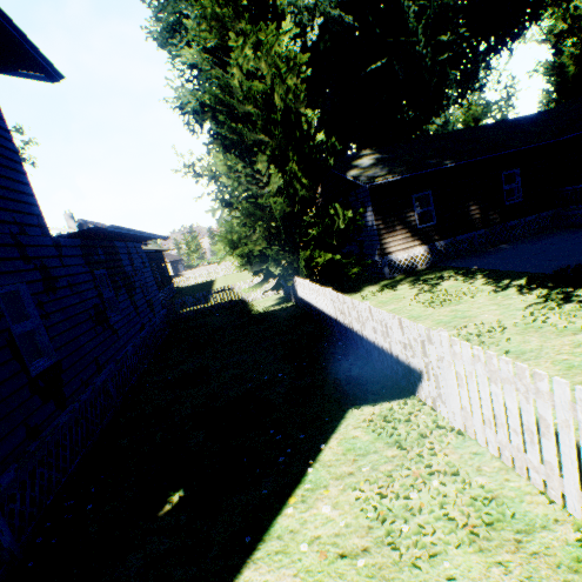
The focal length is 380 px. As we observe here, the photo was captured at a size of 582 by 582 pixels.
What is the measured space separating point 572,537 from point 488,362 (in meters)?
1.74

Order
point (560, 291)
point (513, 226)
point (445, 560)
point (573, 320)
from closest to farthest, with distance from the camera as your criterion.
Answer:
point (445, 560)
point (573, 320)
point (560, 291)
point (513, 226)

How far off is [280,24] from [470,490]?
17401mm

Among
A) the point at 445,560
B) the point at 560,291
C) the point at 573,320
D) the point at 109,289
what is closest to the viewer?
the point at 445,560

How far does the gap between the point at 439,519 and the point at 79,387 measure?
24.7ft

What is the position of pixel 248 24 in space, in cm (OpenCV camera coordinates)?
(-150, -995, 1495)

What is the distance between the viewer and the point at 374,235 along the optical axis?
59.6 feet

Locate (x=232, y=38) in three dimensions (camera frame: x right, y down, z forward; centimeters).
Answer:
(-193, -861, 1368)

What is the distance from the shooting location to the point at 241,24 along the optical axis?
1482cm

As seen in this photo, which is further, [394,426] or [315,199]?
[315,199]

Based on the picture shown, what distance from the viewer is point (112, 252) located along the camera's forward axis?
45.2 feet

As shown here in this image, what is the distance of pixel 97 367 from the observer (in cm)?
941

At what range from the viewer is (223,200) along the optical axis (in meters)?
15.2

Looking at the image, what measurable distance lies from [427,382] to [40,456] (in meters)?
6.45

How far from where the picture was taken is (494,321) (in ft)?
29.1

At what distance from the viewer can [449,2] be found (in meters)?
33.0

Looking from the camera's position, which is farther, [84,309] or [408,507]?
[84,309]

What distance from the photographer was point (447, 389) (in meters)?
5.11

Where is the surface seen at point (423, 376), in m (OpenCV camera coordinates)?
(2.13, 1.38, 5.77)

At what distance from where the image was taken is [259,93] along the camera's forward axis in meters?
14.8

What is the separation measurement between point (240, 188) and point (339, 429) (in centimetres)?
1137

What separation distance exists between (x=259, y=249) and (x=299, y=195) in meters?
2.77

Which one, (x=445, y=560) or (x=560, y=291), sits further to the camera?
(x=560, y=291)
